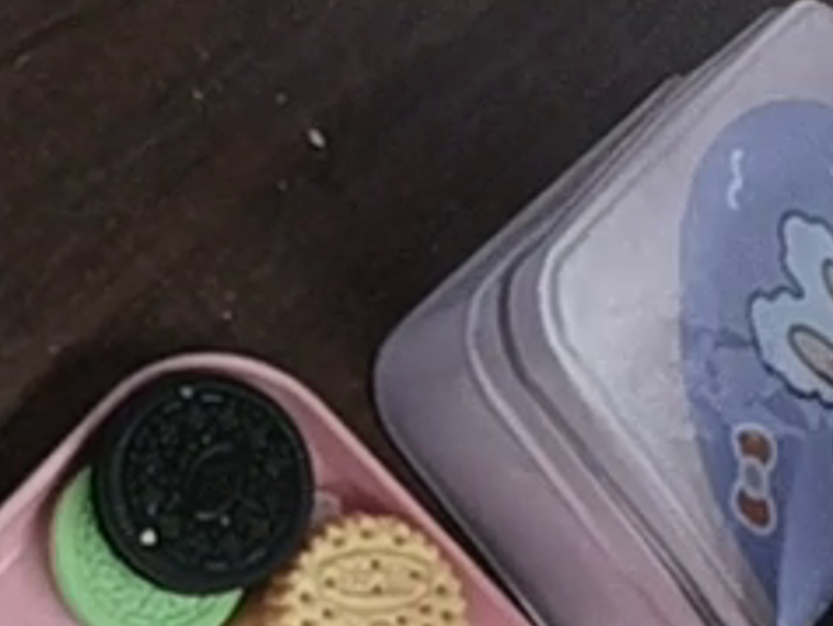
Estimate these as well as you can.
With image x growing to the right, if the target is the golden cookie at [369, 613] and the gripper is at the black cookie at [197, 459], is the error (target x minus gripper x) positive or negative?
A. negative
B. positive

B

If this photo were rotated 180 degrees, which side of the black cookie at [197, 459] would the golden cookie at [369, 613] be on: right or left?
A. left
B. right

A

